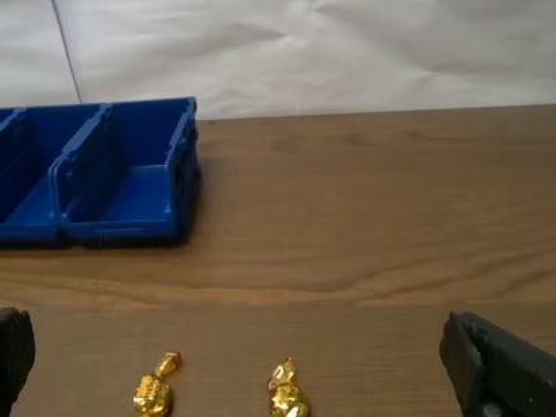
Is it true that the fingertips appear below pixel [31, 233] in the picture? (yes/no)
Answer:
Yes
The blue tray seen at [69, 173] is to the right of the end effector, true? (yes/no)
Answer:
No
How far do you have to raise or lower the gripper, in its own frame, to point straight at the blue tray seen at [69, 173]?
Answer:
98 millimeters down
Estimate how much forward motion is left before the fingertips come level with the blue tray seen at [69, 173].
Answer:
251 millimeters
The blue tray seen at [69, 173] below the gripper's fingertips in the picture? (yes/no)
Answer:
No
